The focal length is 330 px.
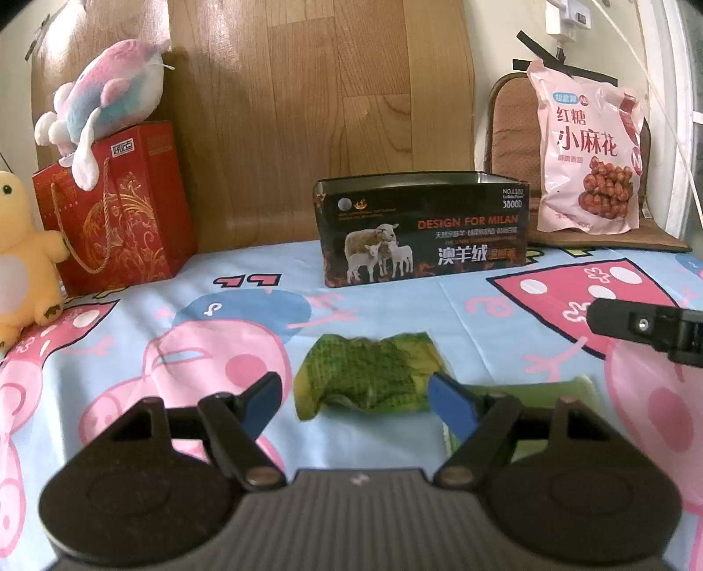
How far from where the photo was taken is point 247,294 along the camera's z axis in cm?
28.9

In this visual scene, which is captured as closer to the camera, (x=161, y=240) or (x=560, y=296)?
(x=560, y=296)

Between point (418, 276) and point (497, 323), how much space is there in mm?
93

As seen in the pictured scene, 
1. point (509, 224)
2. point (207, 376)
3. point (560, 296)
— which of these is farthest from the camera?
point (509, 224)

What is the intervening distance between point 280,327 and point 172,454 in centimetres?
17.9

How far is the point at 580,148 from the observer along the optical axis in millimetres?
310

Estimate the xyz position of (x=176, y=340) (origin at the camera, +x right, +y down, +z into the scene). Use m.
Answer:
(-0.145, 0.031, 0.230)

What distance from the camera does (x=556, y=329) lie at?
0.20 m

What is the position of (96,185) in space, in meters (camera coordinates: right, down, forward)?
(-0.310, -0.137, 0.273)

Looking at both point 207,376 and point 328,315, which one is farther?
point 328,315

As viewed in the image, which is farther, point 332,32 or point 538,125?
point 538,125

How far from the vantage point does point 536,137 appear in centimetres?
37.9

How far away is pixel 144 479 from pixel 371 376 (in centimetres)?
13.1

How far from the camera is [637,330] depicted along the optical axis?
4.05 inches

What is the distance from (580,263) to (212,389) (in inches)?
14.06

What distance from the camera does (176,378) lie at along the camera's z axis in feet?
0.62

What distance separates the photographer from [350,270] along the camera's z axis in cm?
28.1

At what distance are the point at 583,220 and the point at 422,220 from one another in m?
0.27

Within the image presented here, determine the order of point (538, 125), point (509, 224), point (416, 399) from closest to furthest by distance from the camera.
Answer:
point (416, 399) → point (509, 224) → point (538, 125)

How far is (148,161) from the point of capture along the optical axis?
0.959ft

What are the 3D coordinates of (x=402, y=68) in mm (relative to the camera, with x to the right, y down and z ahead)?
(55, -297, 337)

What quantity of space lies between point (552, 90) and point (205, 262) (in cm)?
49.6

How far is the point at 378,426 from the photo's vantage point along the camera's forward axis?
15.4 cm
